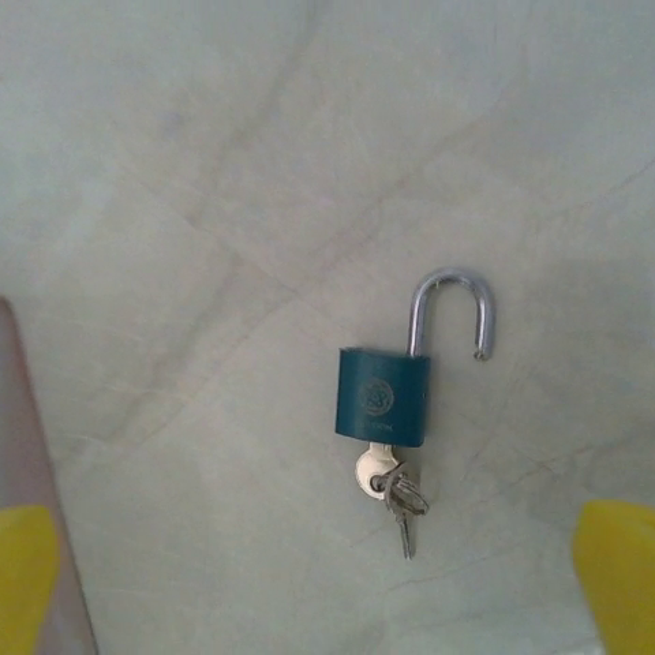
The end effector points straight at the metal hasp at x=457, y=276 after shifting 39 mm to the right and 22 mm up.
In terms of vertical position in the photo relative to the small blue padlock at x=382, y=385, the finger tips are further down.
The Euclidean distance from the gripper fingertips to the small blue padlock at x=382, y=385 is 59 mm.
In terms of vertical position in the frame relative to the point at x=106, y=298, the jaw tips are further down.
